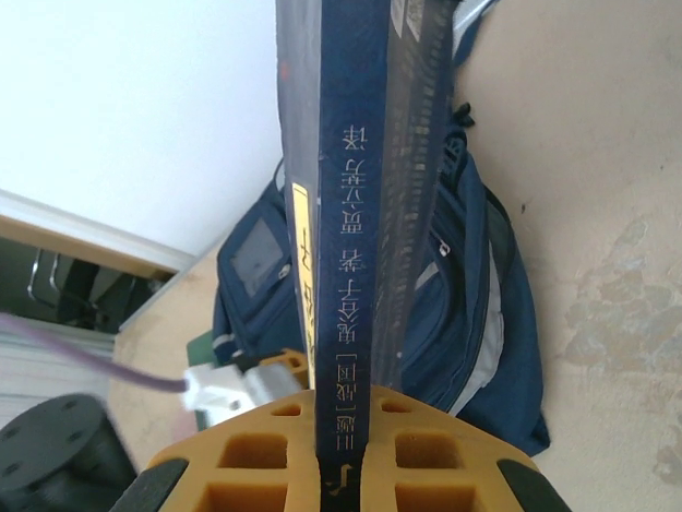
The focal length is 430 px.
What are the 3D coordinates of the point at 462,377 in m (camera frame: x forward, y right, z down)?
(0.298, 0.085, 0.085)

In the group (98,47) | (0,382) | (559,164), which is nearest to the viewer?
(559,164)

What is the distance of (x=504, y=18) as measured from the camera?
0.46 metres

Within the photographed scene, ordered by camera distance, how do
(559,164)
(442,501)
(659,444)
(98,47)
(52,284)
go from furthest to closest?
1. (52,284)
2. (98,47)
3. (559,164)
4. (659,444)
5. (442,501)

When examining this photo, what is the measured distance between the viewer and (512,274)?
0.34 metres

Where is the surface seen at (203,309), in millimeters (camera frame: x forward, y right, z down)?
(737, -237, 92)

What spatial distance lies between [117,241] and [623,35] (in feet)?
2.73

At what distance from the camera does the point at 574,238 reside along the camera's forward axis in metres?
0.34

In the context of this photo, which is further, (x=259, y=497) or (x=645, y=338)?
(x=645, y=338)

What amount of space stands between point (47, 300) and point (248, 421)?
354.4cm

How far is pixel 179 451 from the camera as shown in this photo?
66 millimetres

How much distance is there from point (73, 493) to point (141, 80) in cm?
52.5

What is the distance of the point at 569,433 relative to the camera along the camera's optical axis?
0.30 meters

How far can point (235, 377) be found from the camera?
9.20 inches

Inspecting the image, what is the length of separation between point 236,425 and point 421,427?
0.03 m

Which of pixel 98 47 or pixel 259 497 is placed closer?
pixel 259 497

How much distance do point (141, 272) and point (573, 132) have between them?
0.84 m

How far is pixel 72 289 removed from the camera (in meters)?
2.88

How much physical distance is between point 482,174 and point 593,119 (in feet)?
0.34

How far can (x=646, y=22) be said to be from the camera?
35.0 centimetres

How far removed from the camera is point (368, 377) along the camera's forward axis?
2.54 inches

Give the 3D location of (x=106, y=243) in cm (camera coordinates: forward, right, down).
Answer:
(80.8, -44.5, -2.3)
